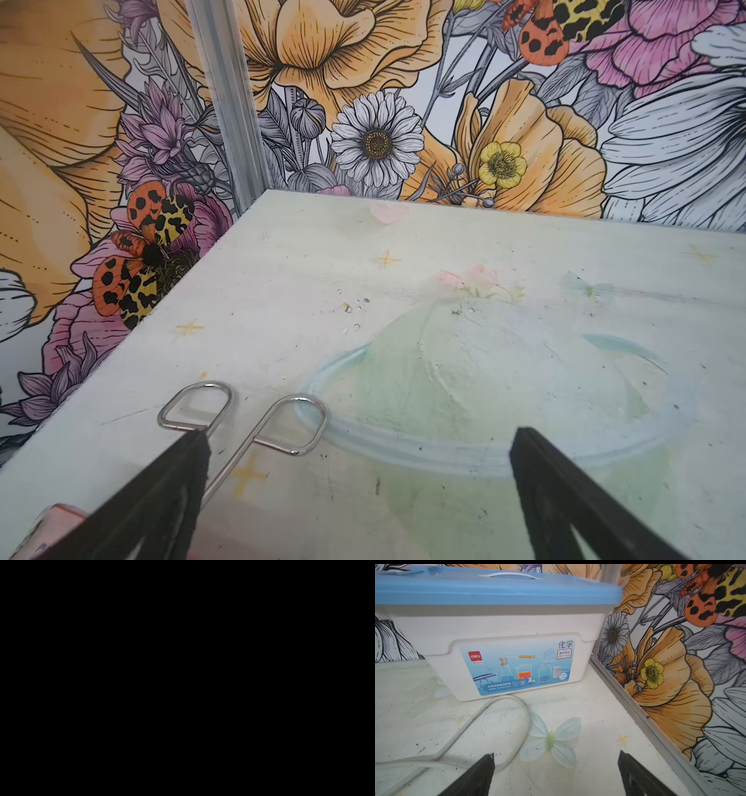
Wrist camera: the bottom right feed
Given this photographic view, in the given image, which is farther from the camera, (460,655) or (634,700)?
(634,700)

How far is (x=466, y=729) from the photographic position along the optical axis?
21.4 cm

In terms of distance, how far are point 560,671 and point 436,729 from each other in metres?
0.233

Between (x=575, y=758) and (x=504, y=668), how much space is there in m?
0.176

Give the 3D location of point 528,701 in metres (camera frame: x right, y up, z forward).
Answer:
(-0.058, -0.031, 0.262)

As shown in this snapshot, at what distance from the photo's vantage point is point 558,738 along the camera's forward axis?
214mm

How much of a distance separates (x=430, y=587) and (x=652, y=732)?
14.47 inches

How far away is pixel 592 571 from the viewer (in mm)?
365

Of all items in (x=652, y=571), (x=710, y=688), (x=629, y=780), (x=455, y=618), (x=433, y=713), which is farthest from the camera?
(x=652, y=571)

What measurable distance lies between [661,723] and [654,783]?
0.278 metres

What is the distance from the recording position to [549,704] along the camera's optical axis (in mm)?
261

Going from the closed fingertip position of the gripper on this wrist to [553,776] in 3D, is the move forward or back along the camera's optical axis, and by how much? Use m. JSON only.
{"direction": "forward", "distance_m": 0.081}

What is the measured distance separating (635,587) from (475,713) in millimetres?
440

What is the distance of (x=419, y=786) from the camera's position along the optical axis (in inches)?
6.29

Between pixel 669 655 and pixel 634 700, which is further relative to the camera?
pixel 634 700

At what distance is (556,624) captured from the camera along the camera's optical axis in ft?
0.645

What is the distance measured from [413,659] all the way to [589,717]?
508mm

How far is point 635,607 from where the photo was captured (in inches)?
12.57

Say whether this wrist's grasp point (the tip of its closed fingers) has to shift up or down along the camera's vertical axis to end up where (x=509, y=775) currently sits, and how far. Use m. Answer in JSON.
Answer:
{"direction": "down", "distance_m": 0.062}

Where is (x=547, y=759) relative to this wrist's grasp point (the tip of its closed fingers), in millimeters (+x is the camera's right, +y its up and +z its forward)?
(-14, -51, 95)

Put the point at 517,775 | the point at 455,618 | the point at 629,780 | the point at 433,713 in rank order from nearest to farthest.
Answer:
1. the point at 629,780
2. the point at 455,618
3. the point at 517,775
4. the point at 433,713

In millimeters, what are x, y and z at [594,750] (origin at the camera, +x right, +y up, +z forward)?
(60, -95, 205)

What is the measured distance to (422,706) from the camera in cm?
24.5

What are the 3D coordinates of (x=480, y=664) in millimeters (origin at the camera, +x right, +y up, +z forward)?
(-119, 31, 202)

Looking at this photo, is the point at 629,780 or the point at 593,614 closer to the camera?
the point at 629,780

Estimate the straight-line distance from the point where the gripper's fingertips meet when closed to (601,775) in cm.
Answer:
12.4

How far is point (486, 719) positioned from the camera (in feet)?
0.751
